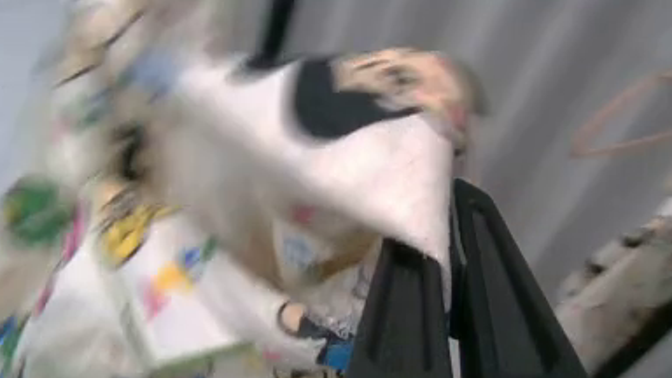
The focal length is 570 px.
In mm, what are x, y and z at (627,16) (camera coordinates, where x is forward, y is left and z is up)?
(1071, -574, 340)

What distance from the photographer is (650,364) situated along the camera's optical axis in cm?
117.9

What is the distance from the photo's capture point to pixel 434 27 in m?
1.40

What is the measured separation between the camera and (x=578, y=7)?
1.14 metres

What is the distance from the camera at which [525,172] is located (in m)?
1.33

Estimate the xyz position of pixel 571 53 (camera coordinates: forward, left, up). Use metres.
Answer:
(1.169, -0.502, 0.289)

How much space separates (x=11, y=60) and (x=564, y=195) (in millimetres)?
1560

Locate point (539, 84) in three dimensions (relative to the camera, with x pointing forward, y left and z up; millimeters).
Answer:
(1239, -459, 234)

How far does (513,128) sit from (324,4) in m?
0.68

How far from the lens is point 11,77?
5.440ft

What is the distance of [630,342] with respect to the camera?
0.61m

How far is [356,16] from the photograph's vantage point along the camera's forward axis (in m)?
1.57

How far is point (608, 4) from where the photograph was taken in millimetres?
1092

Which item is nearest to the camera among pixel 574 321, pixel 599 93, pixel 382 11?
pixel 574 321

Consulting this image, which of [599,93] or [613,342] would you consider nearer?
[613,342]

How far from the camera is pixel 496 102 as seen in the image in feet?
4.37

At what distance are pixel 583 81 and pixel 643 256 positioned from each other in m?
0.84

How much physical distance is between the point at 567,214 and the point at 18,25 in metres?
1.70

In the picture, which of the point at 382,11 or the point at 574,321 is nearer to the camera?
the point at 574,321

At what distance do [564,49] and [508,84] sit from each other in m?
0.16

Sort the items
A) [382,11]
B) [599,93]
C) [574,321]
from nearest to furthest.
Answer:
[574,321] < [599,93] < [382,11]

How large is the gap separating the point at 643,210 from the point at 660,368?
0.37m
